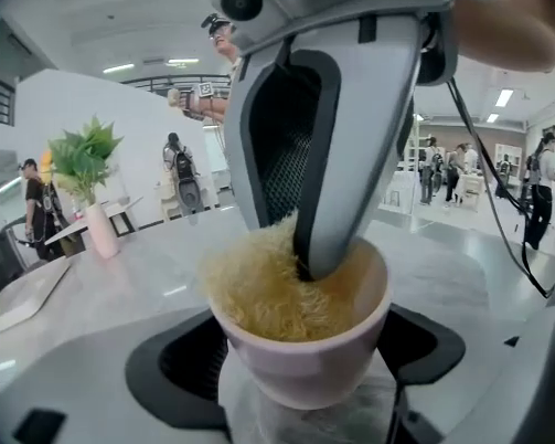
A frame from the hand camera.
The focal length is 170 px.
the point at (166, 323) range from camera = 151 mm.
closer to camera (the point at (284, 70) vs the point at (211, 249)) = The point at (284, 70).
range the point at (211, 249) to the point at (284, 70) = 287 mm.
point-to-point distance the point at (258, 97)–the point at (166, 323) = 221 mm.
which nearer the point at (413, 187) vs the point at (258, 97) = The point at (258, 97).
